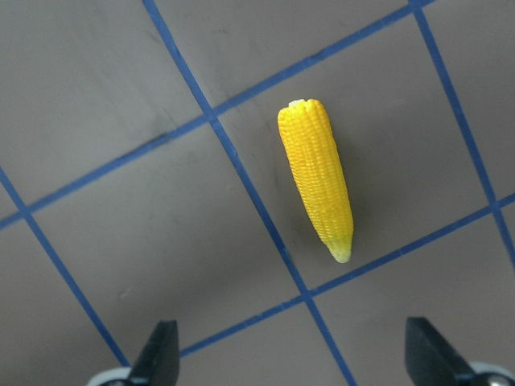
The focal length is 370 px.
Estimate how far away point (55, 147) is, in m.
0.405
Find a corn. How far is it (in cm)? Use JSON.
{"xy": [304, 126], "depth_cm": 35.7}
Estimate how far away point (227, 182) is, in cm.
41.5
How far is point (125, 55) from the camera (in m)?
0.386
